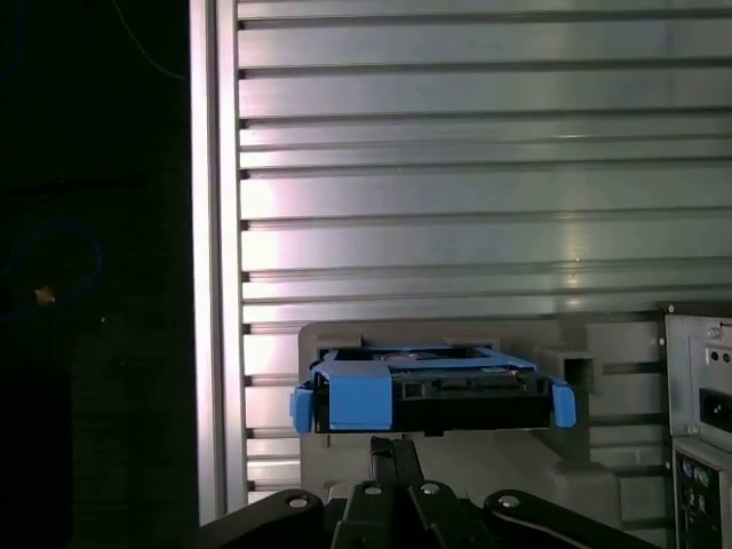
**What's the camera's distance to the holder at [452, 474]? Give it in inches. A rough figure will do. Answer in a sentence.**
The holder at [452, 474] sits 13 inches from the camera.

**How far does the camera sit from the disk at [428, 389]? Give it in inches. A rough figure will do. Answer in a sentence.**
The distance from the camera to the disk at [428, 389] comes out to 8 inches.

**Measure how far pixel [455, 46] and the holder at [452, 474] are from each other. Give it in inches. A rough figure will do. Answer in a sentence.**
The actual distance between pixel [455, 46] and the holder at [452, 474] is close to 13 inches.

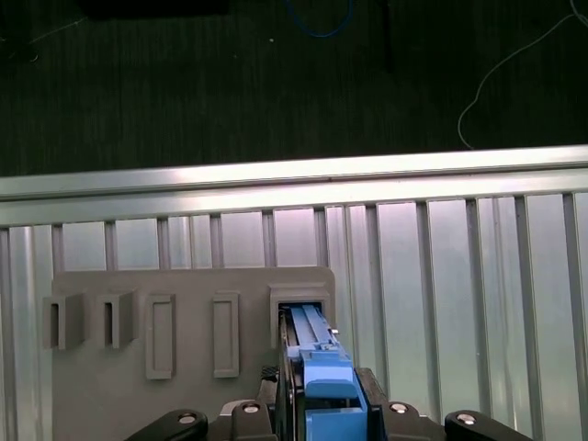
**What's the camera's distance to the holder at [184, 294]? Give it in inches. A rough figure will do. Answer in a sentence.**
The holder at [184, 294] sits 10 inches from the camera.

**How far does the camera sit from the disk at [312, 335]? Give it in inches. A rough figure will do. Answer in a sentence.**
The distance from the camera to the disk at [312, 335] comes out to 7 inches.

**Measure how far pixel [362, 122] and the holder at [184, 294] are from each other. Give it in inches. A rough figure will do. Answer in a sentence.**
The actual distance between pixel [362, 122] and the holder at [184, 294] is close to 38 inches.

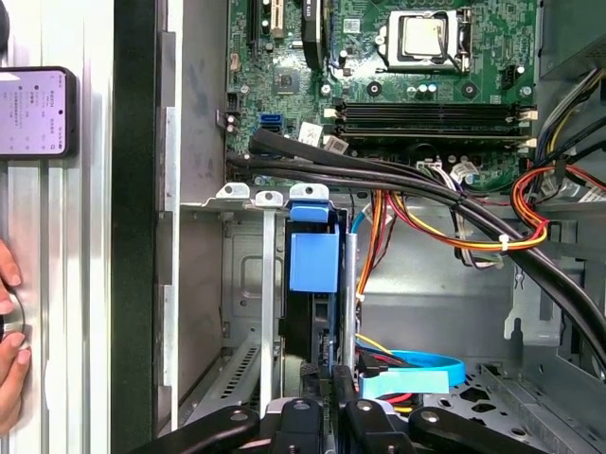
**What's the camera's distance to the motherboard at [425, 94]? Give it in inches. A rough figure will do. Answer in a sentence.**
The motherboard at [425, 94] sits 12 inches from the camera.

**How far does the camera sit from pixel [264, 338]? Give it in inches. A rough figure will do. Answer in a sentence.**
The distance from the camera to pixel [264, 338] comes out to 7 inches.

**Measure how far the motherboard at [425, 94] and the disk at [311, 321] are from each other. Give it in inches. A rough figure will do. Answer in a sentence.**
The actual distance between the motherboard at [425, 94] and the disk at [311, 321] is close to 9 inches.

